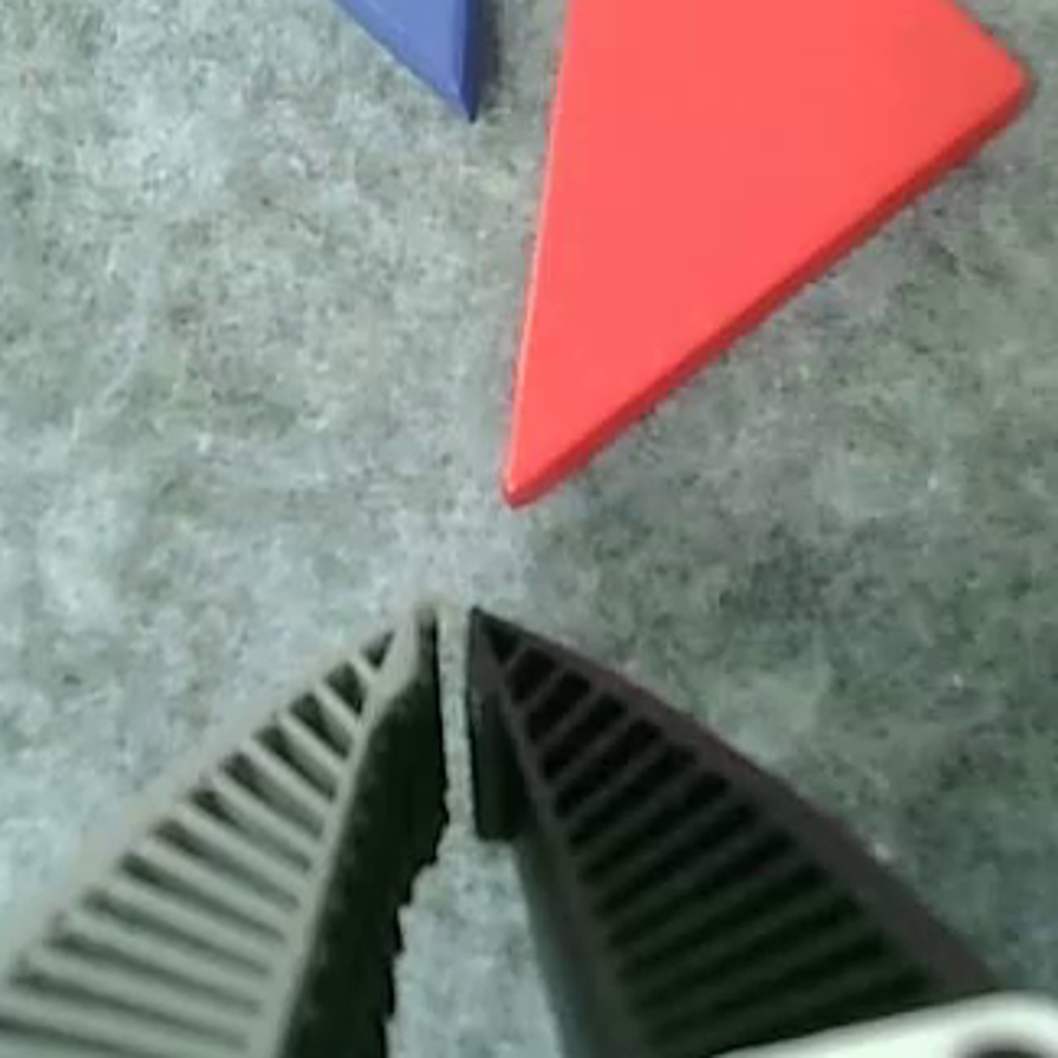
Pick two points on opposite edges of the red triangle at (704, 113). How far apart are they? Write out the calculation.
True size ≈ 4.3 cm
Endpoints: (558, 94), (971, 149)
Apparent size = sqrt((971 - 558)^2 + (149 - 94)^2) = 417 px
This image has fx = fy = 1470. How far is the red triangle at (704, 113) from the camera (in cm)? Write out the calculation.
Distance = focal length * true size / apparent size = 1470 * 4.3 / 417 = 15.2 cm
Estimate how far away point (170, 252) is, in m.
0.170
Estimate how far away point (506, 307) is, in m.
0.161
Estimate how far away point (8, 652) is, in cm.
16.2
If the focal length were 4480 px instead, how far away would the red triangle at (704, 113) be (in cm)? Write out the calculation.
Distance = focal length * true size / apparent size = 4480 * 4.3 / 417 = 46.2 cm
